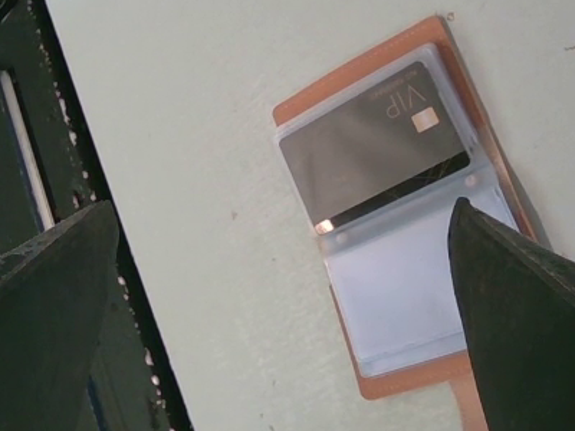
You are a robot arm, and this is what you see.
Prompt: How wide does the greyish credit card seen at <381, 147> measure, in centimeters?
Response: 5.2

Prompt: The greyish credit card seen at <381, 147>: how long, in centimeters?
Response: 8.3

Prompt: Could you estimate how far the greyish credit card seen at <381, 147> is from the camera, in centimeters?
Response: 29.6

